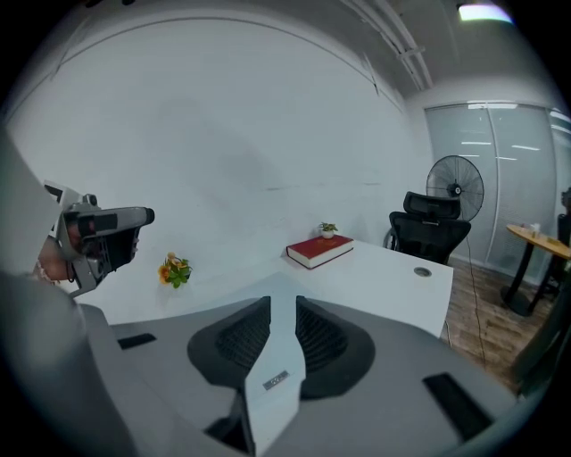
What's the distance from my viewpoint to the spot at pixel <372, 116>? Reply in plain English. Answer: Measured from the camera, the spot at pixel <372, 116> is 79.7 cm away.
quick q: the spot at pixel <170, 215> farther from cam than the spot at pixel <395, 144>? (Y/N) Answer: N
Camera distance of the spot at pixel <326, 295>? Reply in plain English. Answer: Seen from the camera, the spot at pixel <326, 295> lies at a depth of 34.7 cm.
